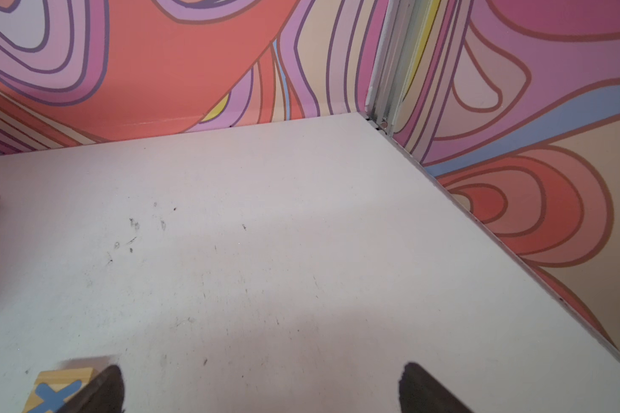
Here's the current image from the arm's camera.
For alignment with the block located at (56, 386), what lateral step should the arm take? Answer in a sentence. That's 11.7 centimetres left.
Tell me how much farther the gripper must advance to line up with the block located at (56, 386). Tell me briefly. 3.8 centimetres along the approach axis.
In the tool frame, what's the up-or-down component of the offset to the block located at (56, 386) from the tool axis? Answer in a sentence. It's 6.0 centimetres down.
